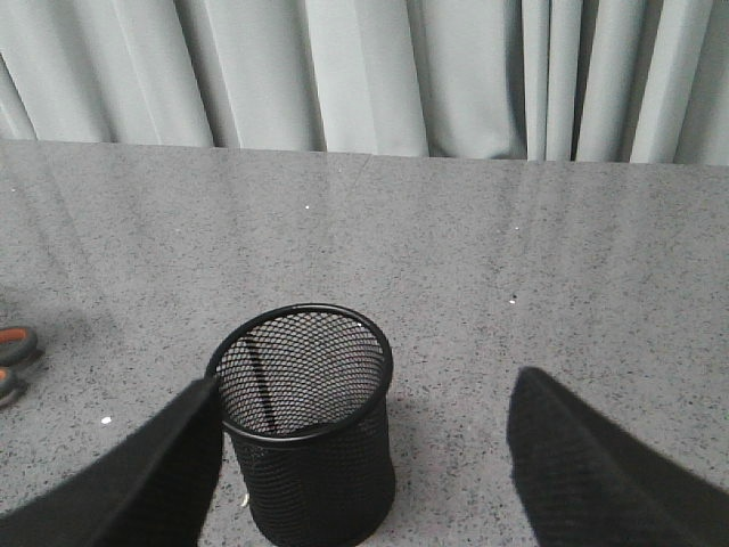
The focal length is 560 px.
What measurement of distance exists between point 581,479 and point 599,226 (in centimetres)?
48.1

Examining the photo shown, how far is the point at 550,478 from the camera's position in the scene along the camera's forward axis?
0.093m

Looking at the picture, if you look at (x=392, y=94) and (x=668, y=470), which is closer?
(x=668, y=470)

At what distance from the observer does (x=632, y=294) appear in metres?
0.439

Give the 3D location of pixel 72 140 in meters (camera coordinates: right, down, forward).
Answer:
(-0.413, -0.168, 0.784)

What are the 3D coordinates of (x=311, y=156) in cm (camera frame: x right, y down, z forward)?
(-7.2, -13.0, 69.4)

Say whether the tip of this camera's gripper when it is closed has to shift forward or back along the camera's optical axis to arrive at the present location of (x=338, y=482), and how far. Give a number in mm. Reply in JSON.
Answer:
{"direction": "forward", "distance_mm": 146}

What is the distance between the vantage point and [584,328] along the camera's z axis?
1.351 feet

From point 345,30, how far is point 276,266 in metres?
0.282

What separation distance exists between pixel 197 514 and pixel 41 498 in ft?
0.095

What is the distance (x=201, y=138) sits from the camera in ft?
2.407

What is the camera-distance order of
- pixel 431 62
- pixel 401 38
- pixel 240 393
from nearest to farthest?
pixel 240 393
pixel 401 38
pixel 431 62

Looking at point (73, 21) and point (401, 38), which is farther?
point (73, 21)

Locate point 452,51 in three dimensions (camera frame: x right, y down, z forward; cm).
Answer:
(9.6, -24.0, 64.1)

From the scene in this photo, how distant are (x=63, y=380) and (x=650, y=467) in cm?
42.2

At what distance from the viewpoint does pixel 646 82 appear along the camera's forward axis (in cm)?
61.8

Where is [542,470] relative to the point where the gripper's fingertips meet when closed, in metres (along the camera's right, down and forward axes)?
(0.029, 0.004, -0.021)

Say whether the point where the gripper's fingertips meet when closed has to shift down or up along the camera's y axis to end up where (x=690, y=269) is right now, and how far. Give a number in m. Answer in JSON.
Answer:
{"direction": "up", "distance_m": 0.025}

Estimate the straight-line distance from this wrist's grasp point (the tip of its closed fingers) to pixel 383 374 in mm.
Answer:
146

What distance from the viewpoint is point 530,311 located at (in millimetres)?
431

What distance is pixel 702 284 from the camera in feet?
1.453

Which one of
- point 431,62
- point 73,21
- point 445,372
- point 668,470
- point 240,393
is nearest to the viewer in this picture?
point 668,470

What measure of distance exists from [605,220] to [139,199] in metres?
0.490

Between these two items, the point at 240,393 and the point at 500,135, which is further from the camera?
the point at 500,135

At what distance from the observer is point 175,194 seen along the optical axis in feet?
2.078

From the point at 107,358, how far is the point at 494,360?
0.285 m

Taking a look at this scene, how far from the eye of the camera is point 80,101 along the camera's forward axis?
74.2 centimetres
